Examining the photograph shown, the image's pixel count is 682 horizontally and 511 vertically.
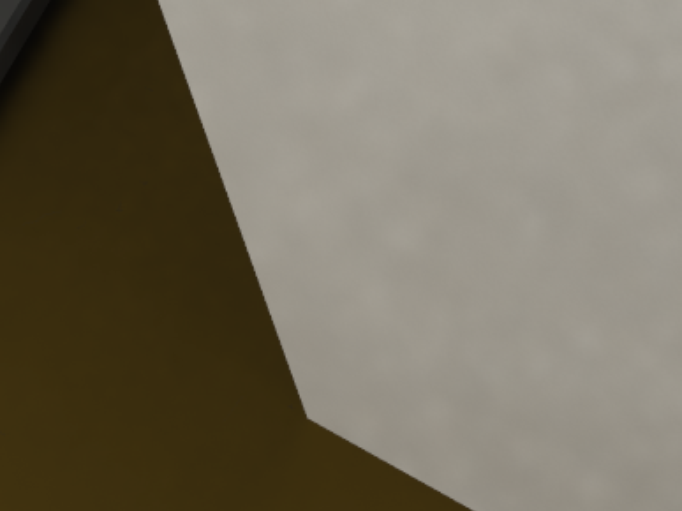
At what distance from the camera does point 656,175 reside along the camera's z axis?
0.33m

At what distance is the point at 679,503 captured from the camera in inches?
16.07

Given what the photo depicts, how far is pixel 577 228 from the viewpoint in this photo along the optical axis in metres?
0.36

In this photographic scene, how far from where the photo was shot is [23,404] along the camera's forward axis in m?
0.53

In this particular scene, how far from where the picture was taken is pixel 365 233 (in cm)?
41.5

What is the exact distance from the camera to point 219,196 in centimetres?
56.6

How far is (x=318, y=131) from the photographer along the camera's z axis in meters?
0.40

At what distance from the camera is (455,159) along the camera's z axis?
1.215 ft
